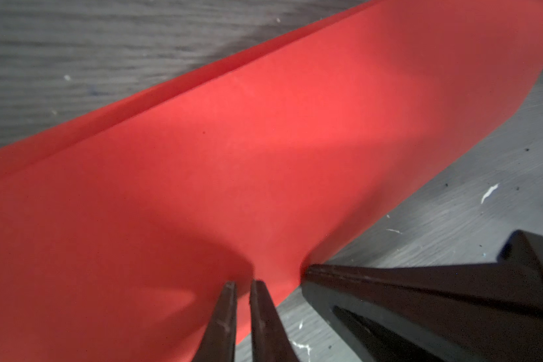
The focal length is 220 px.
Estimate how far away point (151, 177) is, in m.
0.071
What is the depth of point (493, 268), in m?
0.074
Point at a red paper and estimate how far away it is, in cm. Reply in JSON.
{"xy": [86, 237], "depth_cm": 6.6}
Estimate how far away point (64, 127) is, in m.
0.061
